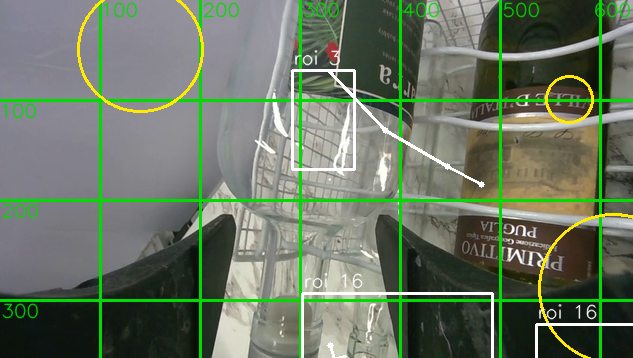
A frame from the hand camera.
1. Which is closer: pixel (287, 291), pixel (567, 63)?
pixel (287, 291)
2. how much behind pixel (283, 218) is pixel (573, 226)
1.0 inches
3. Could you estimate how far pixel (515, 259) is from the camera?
6.6 inches
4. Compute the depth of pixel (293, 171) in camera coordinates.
5.2 inches
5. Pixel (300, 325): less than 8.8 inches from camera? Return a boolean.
true
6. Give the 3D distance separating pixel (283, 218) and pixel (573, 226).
5.8 inches
